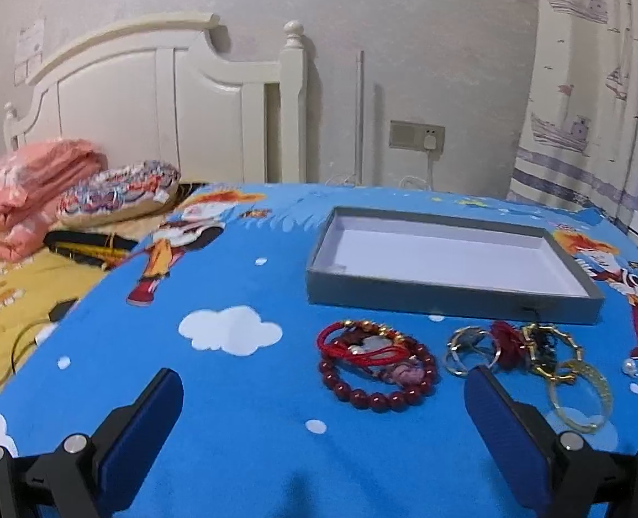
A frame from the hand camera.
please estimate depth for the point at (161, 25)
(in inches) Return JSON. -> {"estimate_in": 33.3}
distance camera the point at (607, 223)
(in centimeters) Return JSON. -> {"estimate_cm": 49.7}
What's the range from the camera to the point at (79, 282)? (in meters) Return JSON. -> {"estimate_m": 0.634}
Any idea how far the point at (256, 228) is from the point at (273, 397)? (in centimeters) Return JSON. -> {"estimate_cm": 27.9}
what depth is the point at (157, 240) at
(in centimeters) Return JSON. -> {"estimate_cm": 41.0}
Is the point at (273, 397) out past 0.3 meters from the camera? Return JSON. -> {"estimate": false}
